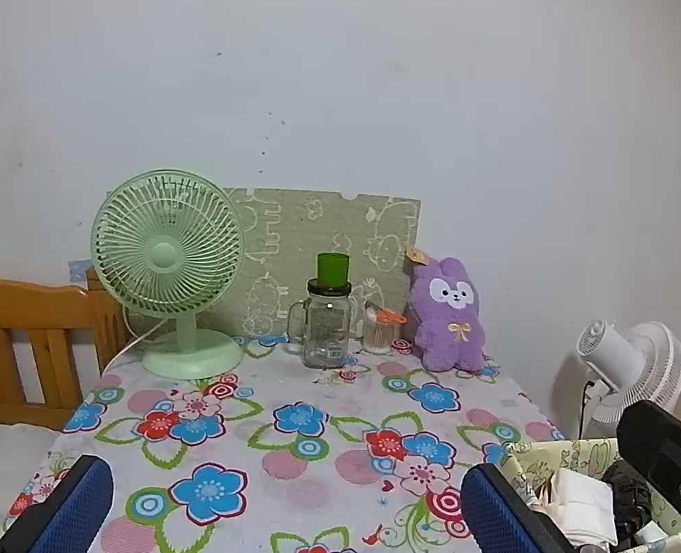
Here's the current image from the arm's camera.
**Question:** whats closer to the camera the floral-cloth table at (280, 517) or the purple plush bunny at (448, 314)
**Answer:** the floral-cloth table

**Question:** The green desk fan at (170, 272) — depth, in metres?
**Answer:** about 0.525 m

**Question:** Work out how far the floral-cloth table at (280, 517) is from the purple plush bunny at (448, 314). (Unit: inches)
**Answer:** about 18.8 in

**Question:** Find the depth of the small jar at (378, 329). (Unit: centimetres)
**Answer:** about 75.2 cm

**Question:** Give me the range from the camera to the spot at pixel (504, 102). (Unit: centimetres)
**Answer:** about 77.0 cm

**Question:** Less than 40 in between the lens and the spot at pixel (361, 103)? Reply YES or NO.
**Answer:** YES

